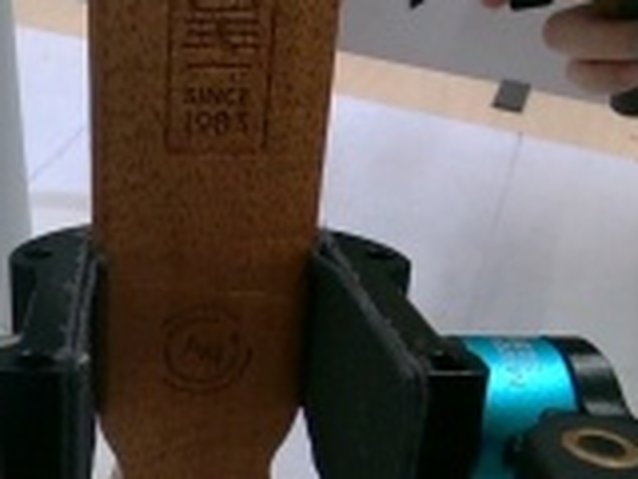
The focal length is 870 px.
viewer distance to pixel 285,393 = 10cm.
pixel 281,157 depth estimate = 10cm.
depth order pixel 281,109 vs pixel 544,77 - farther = Pixel 544,77.
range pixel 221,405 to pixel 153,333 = 1cm.
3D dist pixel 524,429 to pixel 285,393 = 3cm.
